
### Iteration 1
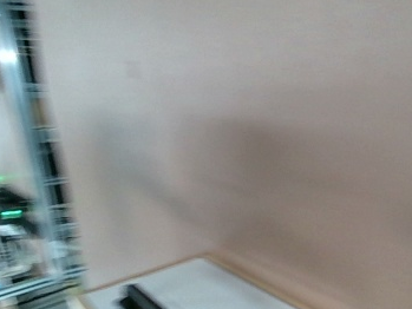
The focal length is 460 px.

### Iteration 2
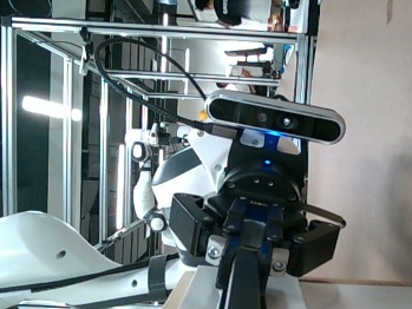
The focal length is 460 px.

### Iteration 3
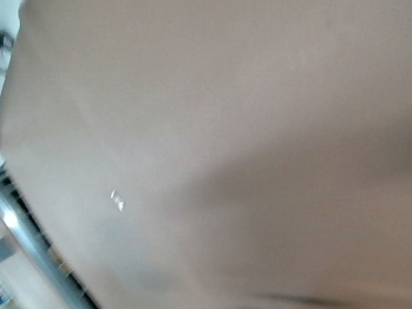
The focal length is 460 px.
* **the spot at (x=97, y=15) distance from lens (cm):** 53
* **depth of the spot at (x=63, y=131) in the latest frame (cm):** 81
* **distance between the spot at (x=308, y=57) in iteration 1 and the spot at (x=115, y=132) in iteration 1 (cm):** 62
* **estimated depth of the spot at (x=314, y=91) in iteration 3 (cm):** 33
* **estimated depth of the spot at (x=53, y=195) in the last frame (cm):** 109
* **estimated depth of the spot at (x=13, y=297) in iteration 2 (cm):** 51
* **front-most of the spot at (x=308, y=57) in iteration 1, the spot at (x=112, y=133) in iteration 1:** spot at (x=308, y=57) in iteration 1
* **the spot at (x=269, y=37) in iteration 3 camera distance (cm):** 34
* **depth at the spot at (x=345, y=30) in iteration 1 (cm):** 40
